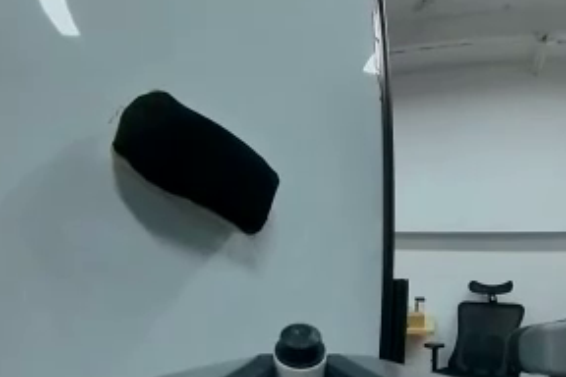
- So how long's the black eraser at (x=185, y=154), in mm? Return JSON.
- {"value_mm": 113}
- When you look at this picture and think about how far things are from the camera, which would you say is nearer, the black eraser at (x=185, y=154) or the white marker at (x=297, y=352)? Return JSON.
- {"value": "white marker"}
